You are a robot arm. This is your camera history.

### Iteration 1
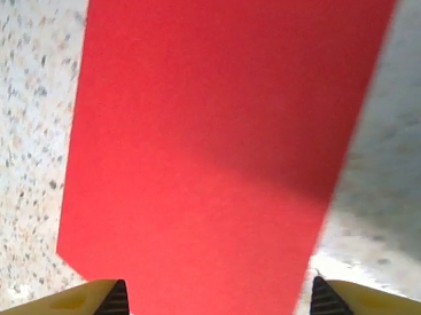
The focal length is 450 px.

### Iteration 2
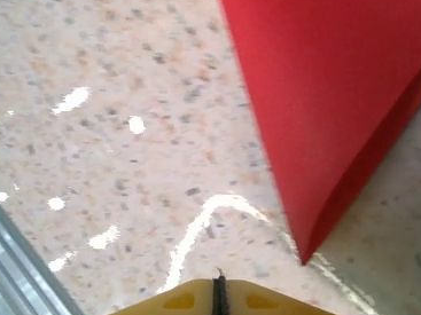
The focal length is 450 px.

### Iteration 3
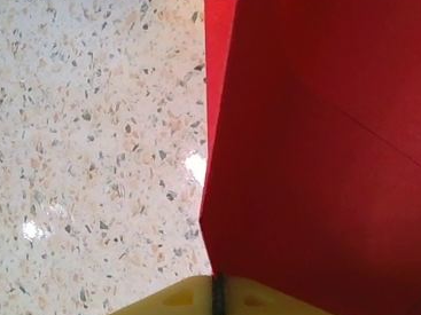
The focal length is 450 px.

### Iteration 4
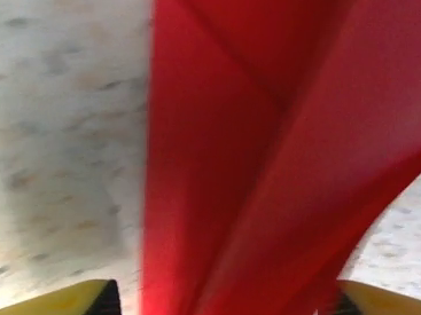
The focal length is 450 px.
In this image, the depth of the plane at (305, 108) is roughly 3.9 in.
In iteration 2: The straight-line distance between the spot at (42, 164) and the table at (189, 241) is 3.2 in.
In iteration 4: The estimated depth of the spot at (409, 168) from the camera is 4.9 in.
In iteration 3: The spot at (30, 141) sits 6.8 in from the camera.
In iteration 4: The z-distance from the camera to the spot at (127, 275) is 4.3 in.
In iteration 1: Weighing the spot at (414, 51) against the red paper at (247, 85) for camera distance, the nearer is the spot at (414, 51).
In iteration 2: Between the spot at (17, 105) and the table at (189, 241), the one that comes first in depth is the table at (189, 241).
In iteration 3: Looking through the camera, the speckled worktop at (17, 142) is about 7.0 in away.
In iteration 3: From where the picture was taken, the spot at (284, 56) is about 3.9 in away.
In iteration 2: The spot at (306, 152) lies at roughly 3.5 in from the camera.
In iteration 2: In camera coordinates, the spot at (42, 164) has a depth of 7.1 in.
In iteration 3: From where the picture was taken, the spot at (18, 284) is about 6.8 in away.
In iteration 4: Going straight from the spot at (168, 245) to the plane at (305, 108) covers 1.8 in.
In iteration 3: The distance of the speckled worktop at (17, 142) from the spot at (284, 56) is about 4.8 in.
